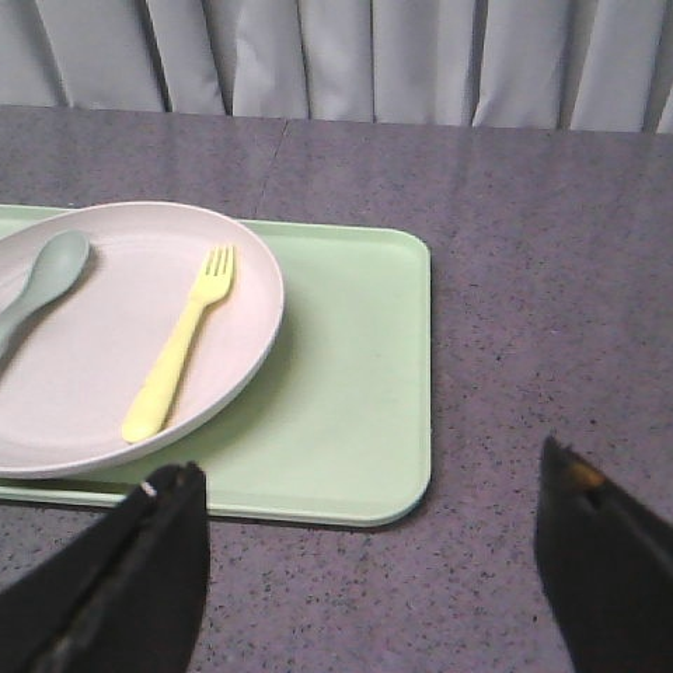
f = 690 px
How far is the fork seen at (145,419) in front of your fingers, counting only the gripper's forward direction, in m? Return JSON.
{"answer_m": 0.245}

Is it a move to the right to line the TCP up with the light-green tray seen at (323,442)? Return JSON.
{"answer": false}

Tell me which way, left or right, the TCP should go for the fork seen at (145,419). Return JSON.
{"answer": "left"}

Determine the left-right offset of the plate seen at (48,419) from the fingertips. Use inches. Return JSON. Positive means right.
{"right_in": -6.9}

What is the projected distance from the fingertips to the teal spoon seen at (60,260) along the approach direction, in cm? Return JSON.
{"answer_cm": 36.4}

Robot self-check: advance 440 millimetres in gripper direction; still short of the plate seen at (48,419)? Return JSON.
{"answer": false}

